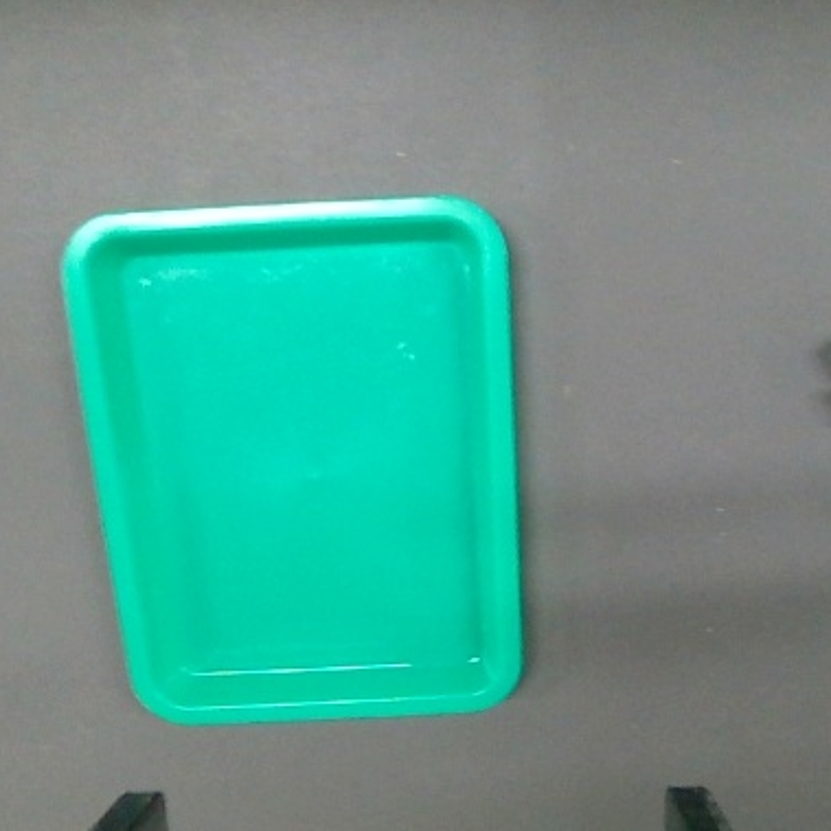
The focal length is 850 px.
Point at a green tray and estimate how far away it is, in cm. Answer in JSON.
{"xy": [294, 367], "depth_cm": 54.2}
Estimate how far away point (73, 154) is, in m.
0.51
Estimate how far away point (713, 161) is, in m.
0.51
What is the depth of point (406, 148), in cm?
50.9
